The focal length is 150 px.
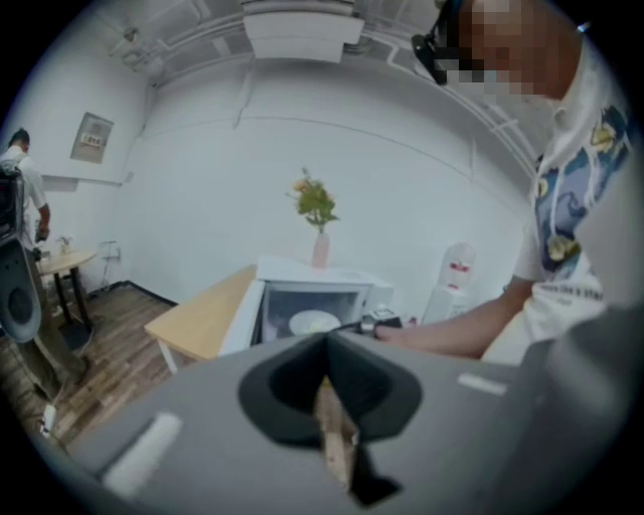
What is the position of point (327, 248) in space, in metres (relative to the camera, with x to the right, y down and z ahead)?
(0.013, -0.032, 0.527)

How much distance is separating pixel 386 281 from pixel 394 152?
1.181 meters

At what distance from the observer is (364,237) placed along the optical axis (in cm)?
123.5

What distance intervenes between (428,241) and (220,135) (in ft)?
7.220

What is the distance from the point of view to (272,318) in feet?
1.677

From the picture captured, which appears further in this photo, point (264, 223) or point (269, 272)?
point (264, 223)

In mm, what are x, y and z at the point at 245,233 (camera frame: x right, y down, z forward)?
(-659, -203, 1179)

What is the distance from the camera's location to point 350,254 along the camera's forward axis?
125.2 cm

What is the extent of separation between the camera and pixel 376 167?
45.35 inches

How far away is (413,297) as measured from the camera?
135.6cm

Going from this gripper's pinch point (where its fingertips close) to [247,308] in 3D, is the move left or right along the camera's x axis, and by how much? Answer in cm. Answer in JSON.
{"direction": "left", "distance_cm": 12.8}

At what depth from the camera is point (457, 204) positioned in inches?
48.47

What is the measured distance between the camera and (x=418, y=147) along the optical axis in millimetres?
1134

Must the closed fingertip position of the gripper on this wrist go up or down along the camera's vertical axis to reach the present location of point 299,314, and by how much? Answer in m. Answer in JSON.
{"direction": "down", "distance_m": 0.154}

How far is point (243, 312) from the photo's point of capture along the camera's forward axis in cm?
20.5

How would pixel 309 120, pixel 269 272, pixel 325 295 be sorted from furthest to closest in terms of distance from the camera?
pixel 309 120 → pixel 325 295 → pixel 269 272

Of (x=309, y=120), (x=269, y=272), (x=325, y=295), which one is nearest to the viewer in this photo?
(x=269, y=272)

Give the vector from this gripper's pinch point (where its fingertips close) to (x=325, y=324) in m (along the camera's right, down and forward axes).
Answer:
(-0.002, 0.181, 0.399)

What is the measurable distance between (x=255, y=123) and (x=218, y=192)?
71.5 centimetres

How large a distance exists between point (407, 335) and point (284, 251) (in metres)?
1.089

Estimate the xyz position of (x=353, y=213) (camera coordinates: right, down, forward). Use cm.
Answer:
(24.4, -36.4, 120.1)

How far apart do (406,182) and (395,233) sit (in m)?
0.481

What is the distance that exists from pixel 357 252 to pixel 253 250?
2.883ft

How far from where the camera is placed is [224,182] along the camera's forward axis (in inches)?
43.29

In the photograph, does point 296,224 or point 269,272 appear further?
point 296,224

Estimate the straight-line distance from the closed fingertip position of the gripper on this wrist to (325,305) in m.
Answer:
0.581
